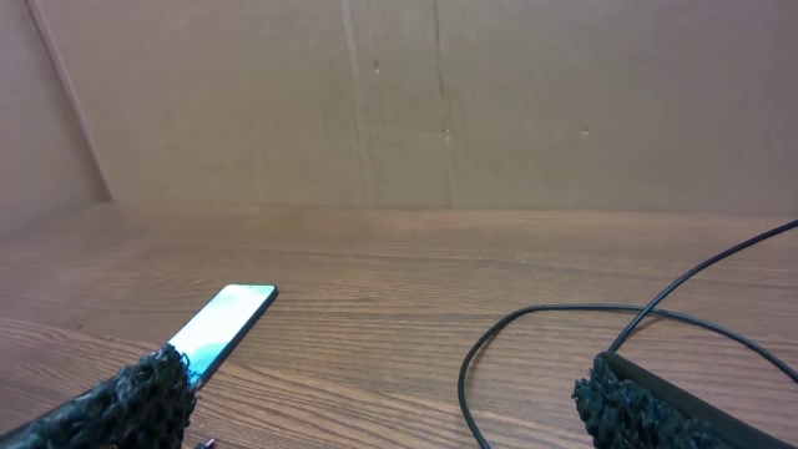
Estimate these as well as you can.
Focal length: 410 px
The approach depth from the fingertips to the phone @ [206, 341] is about 9.8 in.
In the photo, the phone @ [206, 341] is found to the left of the gripper.
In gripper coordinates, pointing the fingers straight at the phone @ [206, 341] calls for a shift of 7.7 in left and 8.2 in down.
